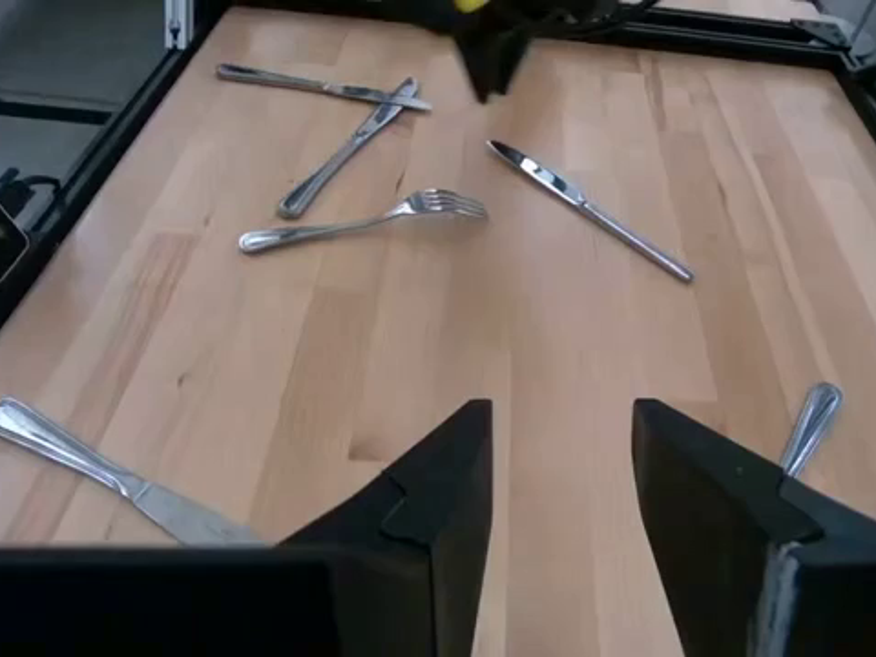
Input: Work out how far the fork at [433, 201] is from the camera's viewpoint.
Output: 0.486 meters
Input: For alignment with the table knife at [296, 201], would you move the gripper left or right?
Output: left
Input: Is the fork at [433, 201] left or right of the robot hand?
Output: left
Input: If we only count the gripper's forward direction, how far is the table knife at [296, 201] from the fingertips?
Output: 0.379 meters
